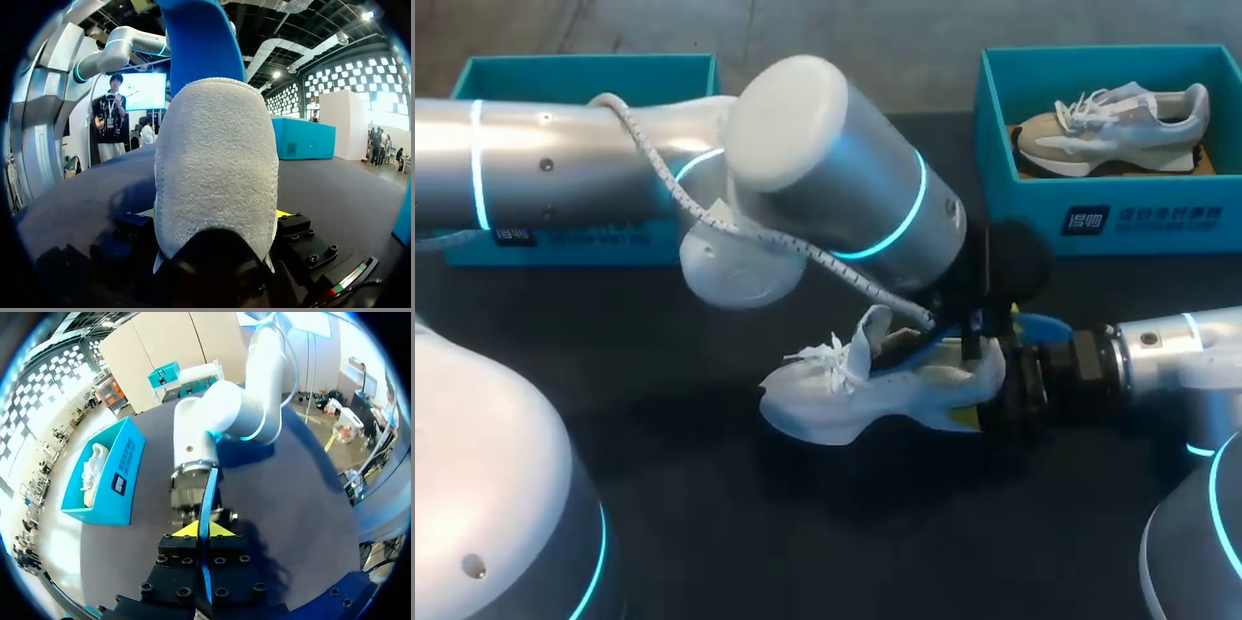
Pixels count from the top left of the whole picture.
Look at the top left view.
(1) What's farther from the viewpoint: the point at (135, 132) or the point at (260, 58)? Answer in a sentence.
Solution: The point at (260, 58) is the farther one.
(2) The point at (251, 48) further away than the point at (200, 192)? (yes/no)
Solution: Yes.
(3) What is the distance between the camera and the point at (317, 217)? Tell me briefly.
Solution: About 0.13 metres from the camera.
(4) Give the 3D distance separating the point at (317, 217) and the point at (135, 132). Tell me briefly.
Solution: About 4.05 metres apart.
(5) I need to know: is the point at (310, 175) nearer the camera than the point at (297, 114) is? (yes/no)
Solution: Yes.
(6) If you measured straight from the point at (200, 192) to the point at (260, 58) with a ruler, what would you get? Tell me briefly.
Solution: Close to 6.01 metres.
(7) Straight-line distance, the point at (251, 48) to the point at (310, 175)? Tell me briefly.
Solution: 5.75 metres or so.
